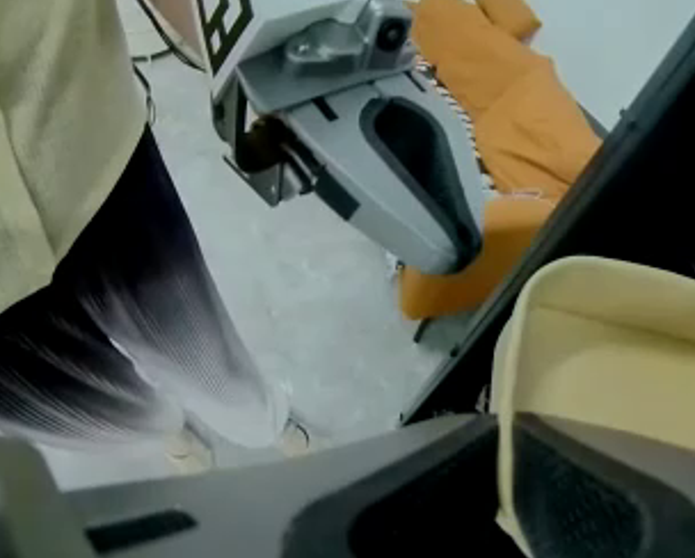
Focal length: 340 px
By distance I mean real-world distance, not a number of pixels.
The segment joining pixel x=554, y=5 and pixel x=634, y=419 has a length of 140 centimeters.
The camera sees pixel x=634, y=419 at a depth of 11 centimeters.
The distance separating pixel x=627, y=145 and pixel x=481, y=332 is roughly 30 centimeters.
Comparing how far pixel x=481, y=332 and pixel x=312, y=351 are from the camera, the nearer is pixel x=481, y=332.
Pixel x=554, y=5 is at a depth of 85 centimeters.
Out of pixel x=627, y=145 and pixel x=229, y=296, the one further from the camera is pixel x=229, y=296.
